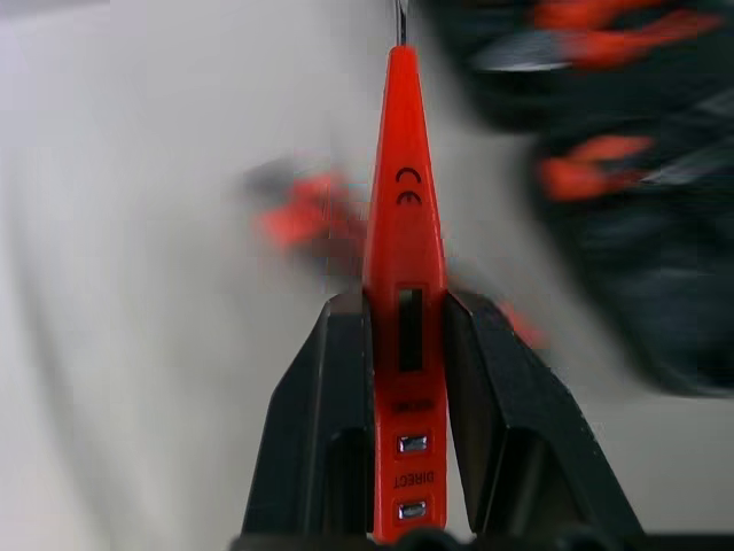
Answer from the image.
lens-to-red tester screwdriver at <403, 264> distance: 3.4in
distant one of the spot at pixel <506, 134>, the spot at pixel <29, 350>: the spot at pixel <506, 134>
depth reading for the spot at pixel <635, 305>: 7.1in
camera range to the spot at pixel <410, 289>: 3.4in
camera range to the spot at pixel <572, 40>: 8.5in
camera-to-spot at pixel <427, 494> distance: 3.8in
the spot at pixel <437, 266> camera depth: 3.5in
